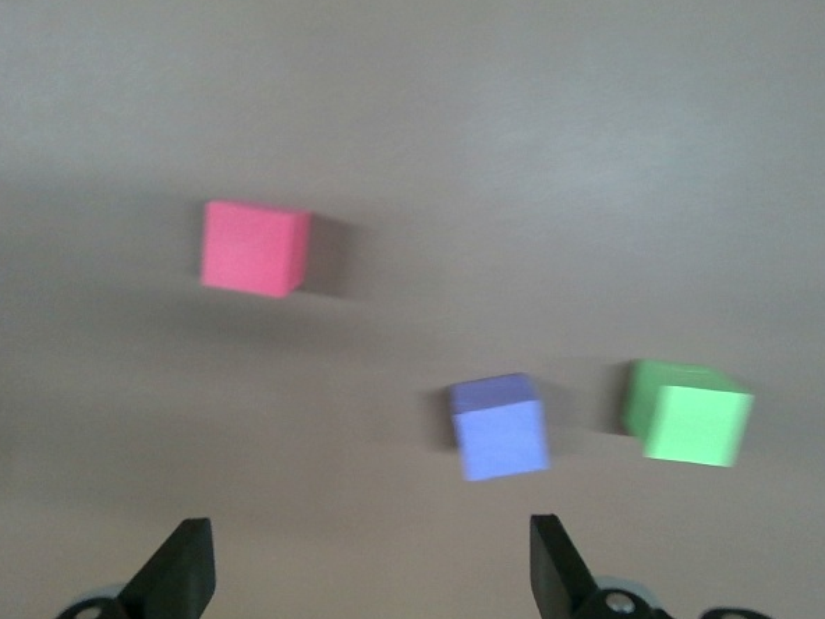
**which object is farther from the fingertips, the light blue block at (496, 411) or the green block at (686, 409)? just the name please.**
The green block

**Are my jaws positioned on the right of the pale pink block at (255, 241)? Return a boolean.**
True

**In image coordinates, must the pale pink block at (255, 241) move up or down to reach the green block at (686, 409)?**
Down

